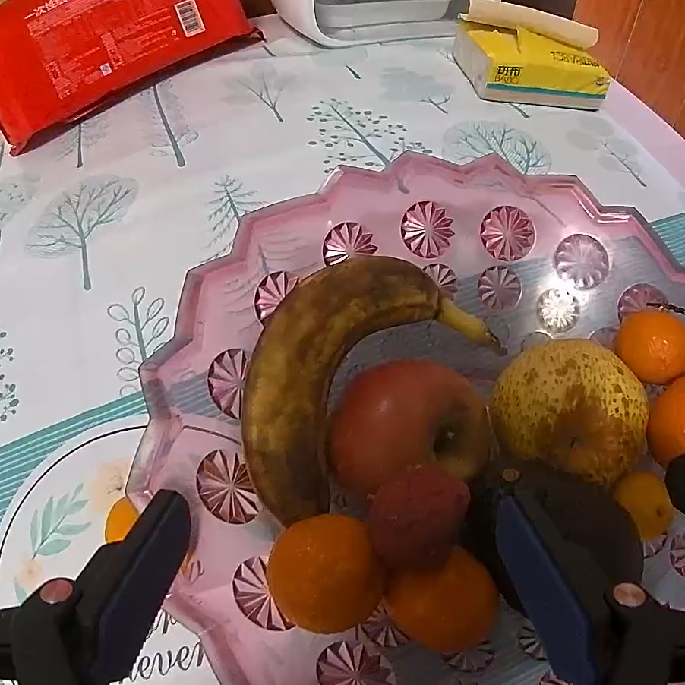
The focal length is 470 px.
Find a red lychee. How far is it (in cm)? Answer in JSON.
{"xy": [418, 516], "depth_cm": 13.3}
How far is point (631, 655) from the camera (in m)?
0.054
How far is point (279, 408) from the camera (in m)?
0.162
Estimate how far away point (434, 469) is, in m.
0.143
